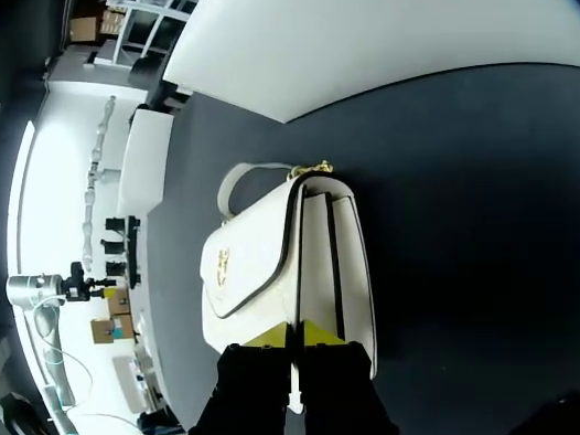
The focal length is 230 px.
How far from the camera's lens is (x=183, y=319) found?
47.1 cm

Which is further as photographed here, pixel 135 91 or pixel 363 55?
pixel 135 91

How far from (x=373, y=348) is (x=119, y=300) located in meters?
3.003

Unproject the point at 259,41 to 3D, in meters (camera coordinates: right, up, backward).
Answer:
(-0.021, 0.124, -0.129)

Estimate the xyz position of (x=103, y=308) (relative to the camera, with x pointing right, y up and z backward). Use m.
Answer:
(-2.332, -1.075, -2.038)

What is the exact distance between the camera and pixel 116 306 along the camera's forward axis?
206.2cm

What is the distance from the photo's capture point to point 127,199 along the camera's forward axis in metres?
0.588

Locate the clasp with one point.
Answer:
(225, 258)

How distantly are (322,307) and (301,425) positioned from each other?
201 mm

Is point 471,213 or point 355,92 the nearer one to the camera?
point 471,213

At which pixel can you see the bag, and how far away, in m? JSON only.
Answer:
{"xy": [281, 256], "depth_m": 0.132}

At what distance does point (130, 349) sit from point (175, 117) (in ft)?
10.861

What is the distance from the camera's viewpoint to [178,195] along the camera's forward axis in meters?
0.528

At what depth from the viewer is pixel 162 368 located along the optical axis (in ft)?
2.375

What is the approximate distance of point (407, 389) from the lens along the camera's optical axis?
0.418 ft

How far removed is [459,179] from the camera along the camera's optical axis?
125 millimetres

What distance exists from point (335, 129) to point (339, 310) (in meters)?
0.156

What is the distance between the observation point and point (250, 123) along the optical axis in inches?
12.23

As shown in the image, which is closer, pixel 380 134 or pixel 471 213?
pixel 471 213

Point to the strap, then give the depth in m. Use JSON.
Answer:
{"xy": [226, 189], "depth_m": 0.328}
